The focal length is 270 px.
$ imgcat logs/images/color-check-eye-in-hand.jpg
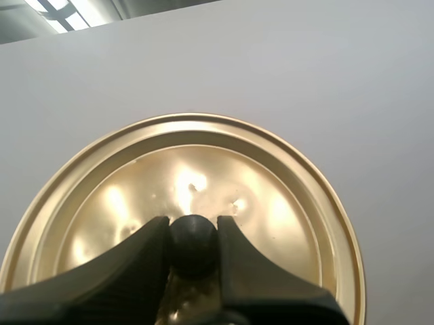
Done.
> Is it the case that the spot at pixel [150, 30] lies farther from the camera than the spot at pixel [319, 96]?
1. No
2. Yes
2.
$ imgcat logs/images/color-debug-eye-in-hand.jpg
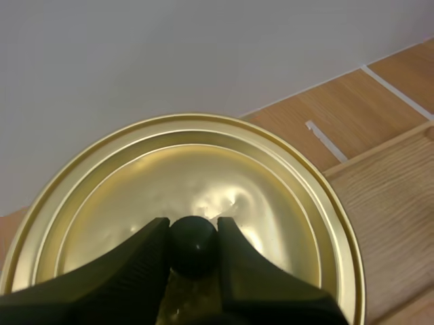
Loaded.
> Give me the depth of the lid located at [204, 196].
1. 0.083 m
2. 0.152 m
2.
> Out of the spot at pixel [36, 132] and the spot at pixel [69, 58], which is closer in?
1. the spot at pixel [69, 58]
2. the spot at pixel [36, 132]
1.
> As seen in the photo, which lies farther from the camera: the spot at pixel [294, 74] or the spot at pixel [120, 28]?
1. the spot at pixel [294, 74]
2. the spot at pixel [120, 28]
1.
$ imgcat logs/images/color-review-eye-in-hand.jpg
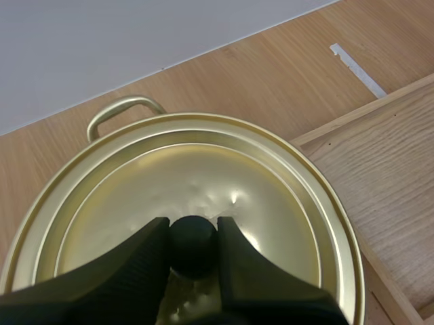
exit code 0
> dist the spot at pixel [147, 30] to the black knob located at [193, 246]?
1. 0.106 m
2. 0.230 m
2.
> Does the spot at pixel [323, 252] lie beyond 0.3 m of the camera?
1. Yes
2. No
2.
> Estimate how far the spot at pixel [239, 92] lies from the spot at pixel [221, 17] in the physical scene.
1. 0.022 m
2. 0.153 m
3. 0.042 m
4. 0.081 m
4.
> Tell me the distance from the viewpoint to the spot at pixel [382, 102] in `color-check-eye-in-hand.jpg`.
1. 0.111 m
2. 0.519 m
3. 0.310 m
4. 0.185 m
3.
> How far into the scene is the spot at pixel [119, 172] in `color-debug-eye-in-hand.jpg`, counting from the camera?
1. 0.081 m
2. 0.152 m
2.
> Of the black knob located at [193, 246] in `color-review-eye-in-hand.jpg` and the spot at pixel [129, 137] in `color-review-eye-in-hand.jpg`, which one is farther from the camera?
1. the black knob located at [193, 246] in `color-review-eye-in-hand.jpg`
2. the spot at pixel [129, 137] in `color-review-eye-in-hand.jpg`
2.
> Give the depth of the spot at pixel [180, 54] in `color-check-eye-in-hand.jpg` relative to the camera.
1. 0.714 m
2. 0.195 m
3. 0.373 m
3.
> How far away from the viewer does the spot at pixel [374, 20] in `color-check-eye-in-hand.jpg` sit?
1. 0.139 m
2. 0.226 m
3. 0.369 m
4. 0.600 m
3.
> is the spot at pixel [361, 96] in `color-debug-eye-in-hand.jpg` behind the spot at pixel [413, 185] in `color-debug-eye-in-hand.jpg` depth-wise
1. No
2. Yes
2.
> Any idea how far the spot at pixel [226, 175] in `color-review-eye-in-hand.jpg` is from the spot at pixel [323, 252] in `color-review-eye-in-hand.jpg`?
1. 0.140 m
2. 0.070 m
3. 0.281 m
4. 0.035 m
2.
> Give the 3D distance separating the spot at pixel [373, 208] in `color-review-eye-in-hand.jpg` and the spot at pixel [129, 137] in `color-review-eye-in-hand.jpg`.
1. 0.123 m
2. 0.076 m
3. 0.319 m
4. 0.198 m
4.
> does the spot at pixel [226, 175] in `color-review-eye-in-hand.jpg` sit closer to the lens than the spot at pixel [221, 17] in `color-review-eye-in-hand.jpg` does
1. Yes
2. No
1.
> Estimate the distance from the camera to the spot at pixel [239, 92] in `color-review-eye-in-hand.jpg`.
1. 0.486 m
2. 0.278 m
2.
